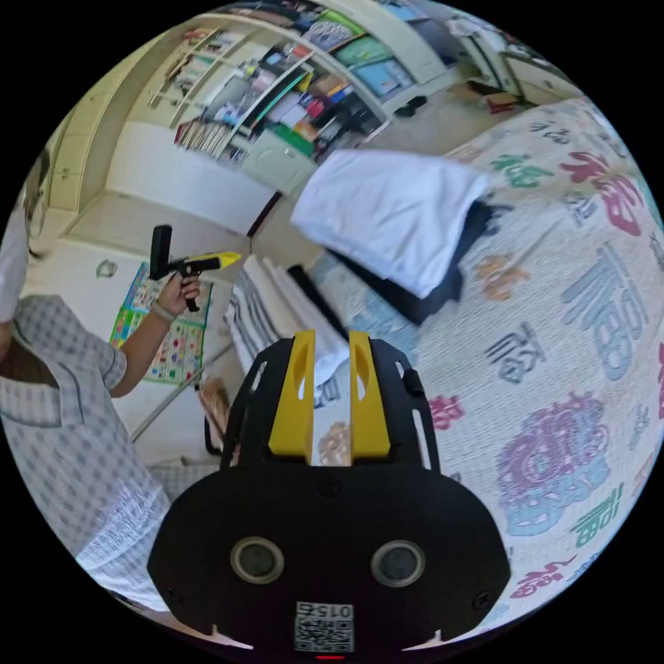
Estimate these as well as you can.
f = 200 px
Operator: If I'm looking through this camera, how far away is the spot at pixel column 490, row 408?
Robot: 6.4 in from the camera.
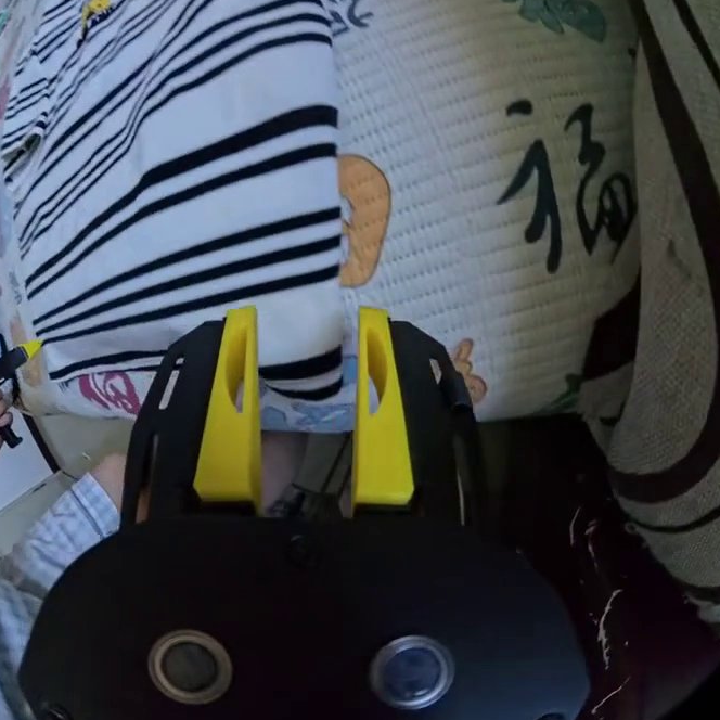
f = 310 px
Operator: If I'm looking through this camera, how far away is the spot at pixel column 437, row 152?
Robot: 5.8 in from the camera.
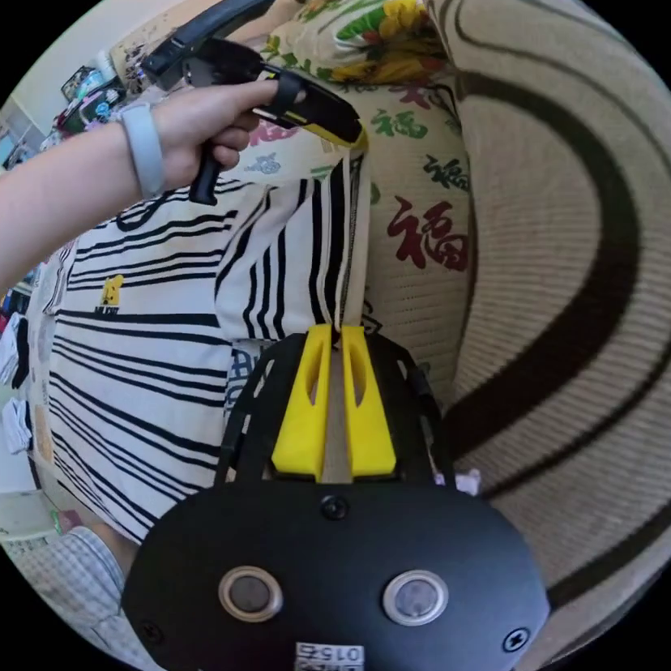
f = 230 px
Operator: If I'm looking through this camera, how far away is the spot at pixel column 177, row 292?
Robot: 9.4 in from the camera.
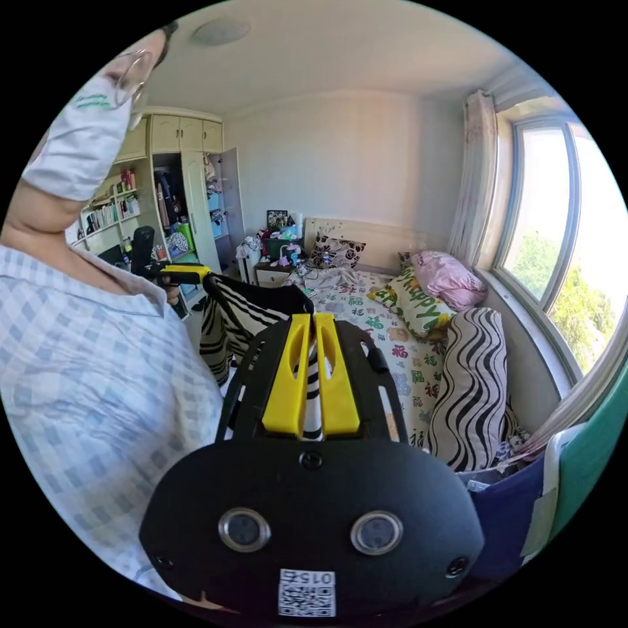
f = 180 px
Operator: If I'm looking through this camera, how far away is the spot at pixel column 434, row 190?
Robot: 64.0 in from the camera.
